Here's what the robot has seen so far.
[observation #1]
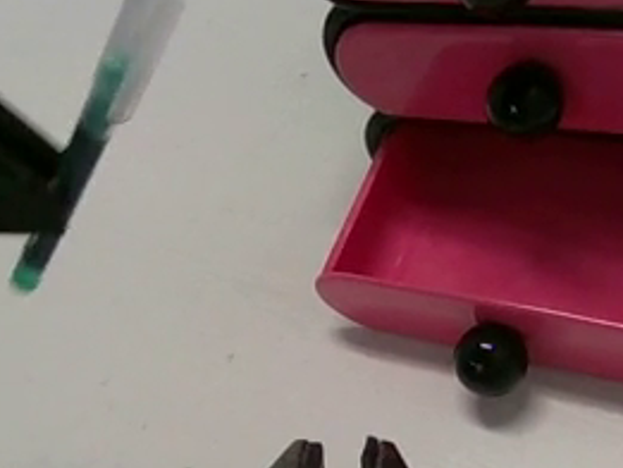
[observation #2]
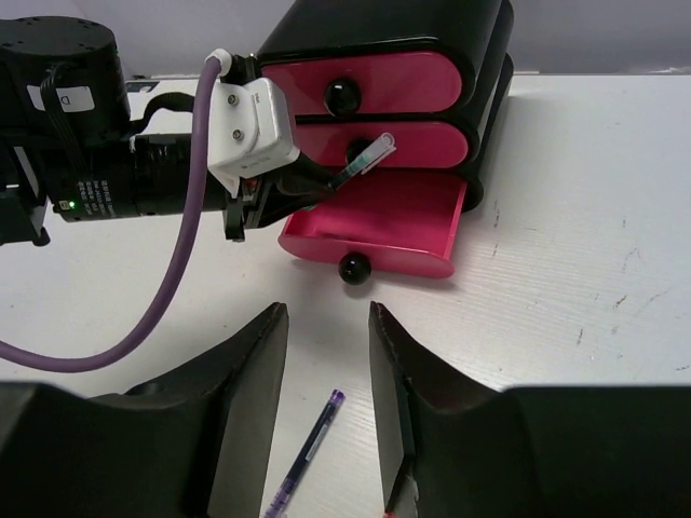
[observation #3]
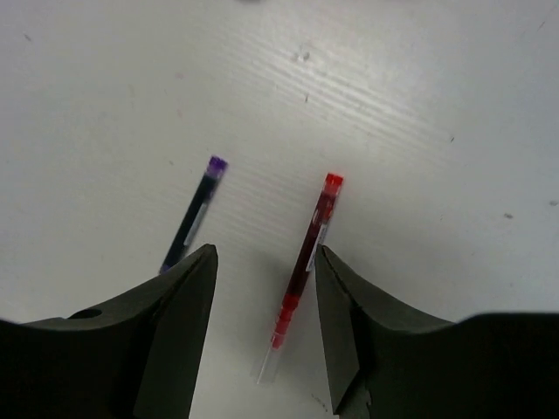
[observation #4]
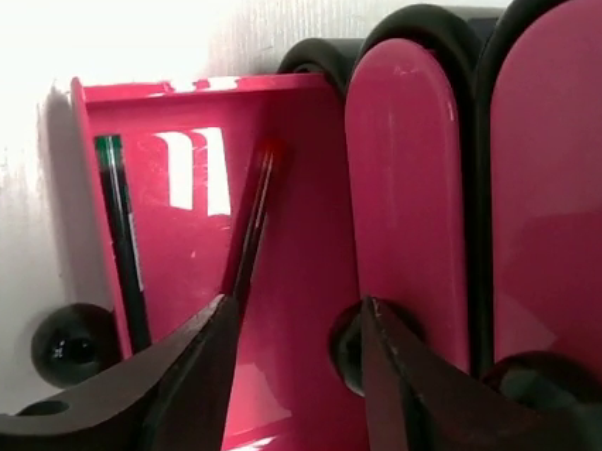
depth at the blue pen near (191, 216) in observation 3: 213mm
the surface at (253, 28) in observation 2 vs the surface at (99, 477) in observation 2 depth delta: 634mm
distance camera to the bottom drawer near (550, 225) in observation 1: 429mm
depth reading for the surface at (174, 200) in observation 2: 278mm
